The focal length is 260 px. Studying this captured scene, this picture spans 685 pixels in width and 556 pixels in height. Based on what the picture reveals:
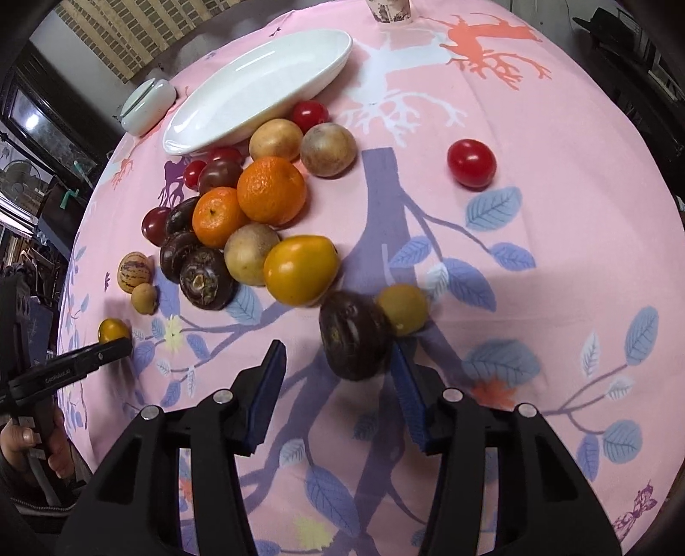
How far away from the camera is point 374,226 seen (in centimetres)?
15.8

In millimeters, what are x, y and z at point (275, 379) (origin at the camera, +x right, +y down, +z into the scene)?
(-26, 40, 97)

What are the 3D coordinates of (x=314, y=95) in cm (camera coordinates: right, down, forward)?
(-2.2, -16.6, 19.4)

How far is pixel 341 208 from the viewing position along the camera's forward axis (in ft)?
0.555

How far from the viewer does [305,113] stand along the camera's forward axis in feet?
0.603

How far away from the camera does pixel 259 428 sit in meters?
0.074

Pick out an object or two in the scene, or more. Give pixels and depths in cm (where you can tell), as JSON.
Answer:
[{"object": "white oval dish", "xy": [256, 86], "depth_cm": 26.1}, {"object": "small tan fruit", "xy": [402, 308], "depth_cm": 11.9}, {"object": "small white holder", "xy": [147, 104], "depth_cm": 32.6}, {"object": "paper cup", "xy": [389, 10]}]

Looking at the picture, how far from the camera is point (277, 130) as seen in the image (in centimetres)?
17.6

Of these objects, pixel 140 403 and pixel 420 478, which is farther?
pixel 140 403

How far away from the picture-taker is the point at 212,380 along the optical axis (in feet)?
0.529

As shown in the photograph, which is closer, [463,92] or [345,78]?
[463,92]

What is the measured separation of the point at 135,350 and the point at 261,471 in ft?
0.570

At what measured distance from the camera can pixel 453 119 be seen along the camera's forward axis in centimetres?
16.0

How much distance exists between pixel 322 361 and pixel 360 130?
0.565ft

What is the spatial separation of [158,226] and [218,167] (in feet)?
0.266

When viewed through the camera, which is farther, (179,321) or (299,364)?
(179,321)

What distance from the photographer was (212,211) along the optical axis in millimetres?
160

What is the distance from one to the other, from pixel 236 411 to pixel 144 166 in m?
0.434
